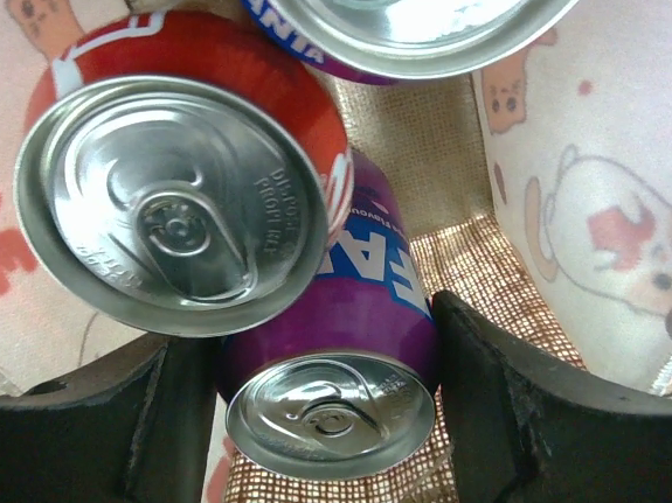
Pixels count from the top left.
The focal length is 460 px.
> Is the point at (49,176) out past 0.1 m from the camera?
No.
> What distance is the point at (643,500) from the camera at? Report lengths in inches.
2.0 in.
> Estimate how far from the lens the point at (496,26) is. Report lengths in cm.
6.7 cm.
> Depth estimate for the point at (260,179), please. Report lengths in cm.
7.7 cm.
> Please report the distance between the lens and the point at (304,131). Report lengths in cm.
7.6 cm.
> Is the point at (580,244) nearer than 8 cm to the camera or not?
No.
